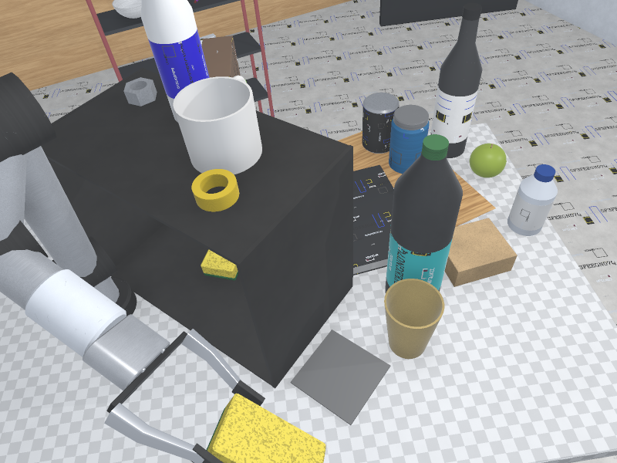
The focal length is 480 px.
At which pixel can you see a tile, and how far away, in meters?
[341, 376], 0.705 meters

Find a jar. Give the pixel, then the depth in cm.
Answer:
(407,136), 91.0 cm

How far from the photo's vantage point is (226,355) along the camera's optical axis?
2.437 feet

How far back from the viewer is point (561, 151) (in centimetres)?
216.5

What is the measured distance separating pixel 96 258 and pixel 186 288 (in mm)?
167

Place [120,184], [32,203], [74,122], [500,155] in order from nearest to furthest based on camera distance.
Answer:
[32,203]
[120,184]
[74,122]
[500,155]

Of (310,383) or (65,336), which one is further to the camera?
(310,383)

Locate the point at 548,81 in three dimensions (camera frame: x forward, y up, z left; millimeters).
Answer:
(2541, 800, -1281)

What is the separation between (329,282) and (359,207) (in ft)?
0.77

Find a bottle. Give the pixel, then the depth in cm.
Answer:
[459,85], 88.3 cm

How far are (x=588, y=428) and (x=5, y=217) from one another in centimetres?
74.0

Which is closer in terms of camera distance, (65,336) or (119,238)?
(65,336)

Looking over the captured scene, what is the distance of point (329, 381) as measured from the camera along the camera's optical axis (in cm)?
70.0

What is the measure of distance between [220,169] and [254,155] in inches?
1.88

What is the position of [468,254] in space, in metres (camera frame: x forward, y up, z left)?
(0.787, -0.038, -0.264)

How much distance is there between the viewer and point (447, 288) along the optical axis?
31.34 inches

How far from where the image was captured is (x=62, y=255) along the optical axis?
630 millimetres

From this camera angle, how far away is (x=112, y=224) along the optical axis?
82.6 cm

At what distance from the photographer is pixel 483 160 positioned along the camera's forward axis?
92.3 centimetres

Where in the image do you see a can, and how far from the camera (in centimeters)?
(378, 121), 97.1 centimeters

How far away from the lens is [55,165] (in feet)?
2.28
